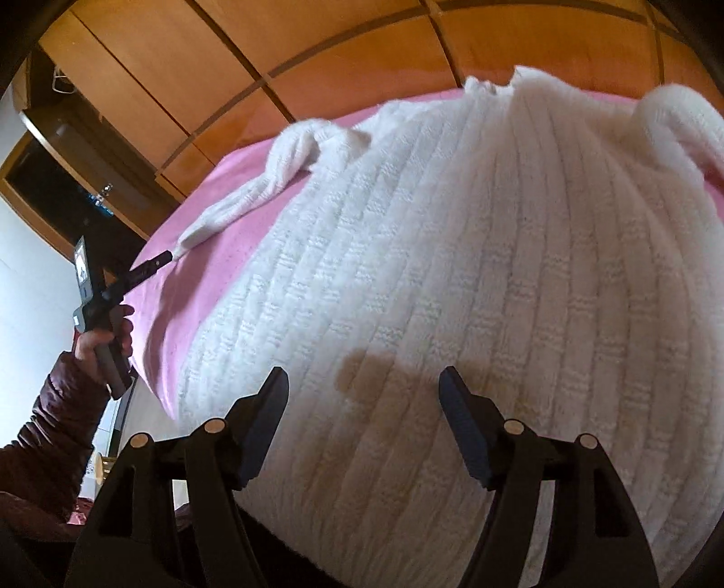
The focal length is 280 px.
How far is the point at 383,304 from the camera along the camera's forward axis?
6.06 inches

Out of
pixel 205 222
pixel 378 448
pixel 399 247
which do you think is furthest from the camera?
pixel 205 222

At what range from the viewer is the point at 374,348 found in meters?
0.14

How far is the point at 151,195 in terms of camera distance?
1746 millimetres

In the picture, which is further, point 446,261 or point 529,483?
point 446,261

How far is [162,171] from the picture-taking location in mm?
835

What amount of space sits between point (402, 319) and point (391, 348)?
1.6 cm

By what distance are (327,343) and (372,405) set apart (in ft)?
0.15

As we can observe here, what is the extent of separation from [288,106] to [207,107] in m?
0.26

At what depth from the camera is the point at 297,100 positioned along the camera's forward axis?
0.47 meters

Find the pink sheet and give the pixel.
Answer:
[217, 272]

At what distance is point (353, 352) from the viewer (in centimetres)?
14.7

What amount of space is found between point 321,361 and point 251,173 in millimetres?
479

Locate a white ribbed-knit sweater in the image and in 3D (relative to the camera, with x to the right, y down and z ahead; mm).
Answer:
(453, 272), at (50, -16, 143)

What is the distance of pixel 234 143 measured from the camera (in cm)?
62.4

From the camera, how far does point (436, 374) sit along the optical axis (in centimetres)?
12.2

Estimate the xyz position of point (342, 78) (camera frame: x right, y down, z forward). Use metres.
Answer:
(-0.032, -0.419, 0.397)

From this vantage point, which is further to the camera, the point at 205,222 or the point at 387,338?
the point at 205,222

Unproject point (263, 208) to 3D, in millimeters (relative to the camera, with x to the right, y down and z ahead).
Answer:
(-126, -122, 332)
